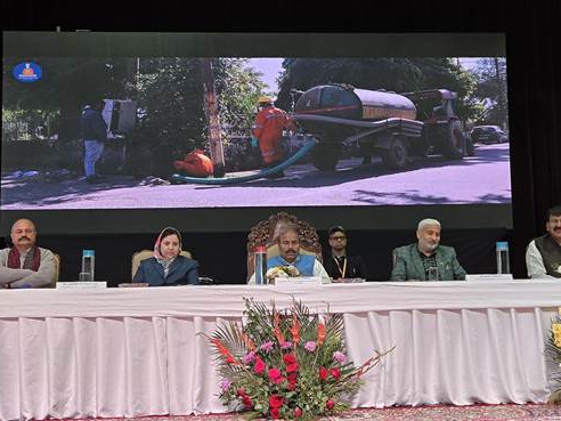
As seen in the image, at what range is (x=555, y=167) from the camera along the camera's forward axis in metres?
7.04

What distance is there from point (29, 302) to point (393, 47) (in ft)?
14.4

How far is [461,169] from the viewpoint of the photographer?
668 centimetres

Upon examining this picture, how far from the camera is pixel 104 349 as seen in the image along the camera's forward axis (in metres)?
3.45

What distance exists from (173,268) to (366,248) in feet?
8.56

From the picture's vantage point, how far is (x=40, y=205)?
6.30 m

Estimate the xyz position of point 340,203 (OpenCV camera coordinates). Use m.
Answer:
(0.53, -0.06, 6.54)

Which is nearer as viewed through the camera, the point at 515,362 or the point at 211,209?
the point at 515,362

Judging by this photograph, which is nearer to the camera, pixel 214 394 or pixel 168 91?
pixel 214 394

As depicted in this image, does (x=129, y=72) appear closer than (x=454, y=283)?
No

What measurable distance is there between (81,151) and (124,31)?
47.3 inches

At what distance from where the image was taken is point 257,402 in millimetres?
3247

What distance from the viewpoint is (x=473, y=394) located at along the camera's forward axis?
11.9ft

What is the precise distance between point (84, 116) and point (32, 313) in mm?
3294

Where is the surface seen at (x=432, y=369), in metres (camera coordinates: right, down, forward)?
(0.74, 0.77, 3.61)

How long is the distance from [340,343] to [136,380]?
975 millimetres

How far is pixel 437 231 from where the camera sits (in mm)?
4628

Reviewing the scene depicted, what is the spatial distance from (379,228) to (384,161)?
0.61m

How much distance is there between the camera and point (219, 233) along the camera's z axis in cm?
645

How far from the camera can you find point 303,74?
660 centimetres

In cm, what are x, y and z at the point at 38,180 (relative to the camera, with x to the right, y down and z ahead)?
(-209, -26, 633)
